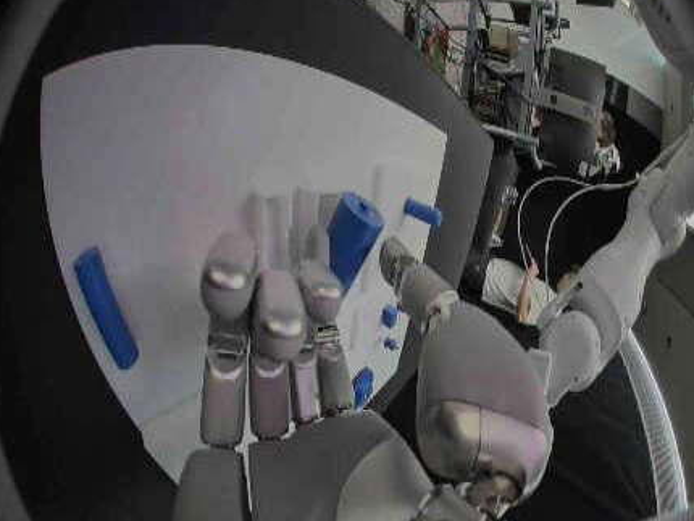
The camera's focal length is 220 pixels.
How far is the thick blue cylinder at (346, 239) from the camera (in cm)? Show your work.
Physical span: about 3.2 cm
Edges: (326, 229), (369, 250)
Span in pixels = sqrt((369 - 326)^2 + (250 - 229)^2) = 48 px
Depth = focal length * physical span / span in pixels = 220 * 3.2 / 48 = 14.7 cm
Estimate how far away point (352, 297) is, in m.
0.22
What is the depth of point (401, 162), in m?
0.20
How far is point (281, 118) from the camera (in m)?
0.11
